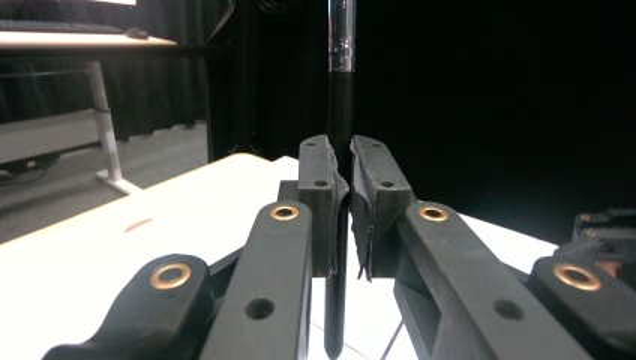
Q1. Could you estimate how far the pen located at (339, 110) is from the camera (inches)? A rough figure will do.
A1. Approximately 4 in

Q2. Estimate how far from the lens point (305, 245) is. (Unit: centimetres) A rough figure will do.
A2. Approximately 7 cm

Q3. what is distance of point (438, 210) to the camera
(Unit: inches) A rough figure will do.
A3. Approximately 3 in

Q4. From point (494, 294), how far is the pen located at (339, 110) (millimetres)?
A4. Approximately 72 mm

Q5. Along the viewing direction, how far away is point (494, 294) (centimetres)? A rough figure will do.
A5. Approximately 5 cm

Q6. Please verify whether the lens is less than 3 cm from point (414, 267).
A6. No

